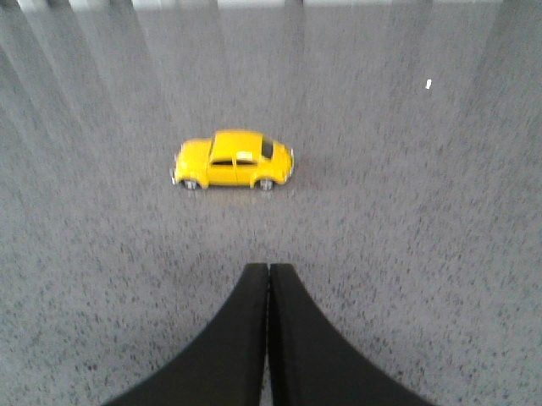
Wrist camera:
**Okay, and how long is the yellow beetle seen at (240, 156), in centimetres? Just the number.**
10.7

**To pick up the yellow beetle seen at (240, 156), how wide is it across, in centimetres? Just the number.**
4.9

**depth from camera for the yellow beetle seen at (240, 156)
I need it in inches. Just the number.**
13.9

